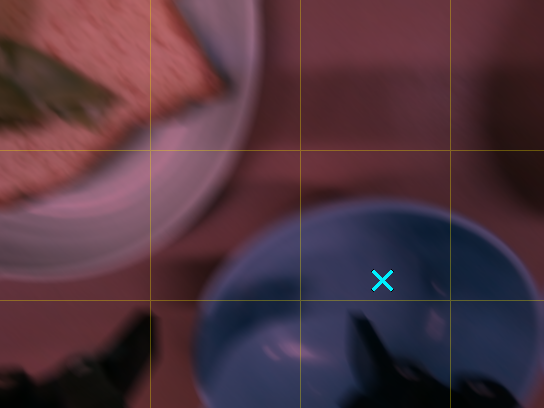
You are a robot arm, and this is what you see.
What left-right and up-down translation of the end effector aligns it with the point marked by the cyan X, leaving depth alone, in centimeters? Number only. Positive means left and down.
-6.7, -2.3
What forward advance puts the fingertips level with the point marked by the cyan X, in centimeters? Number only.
0.9
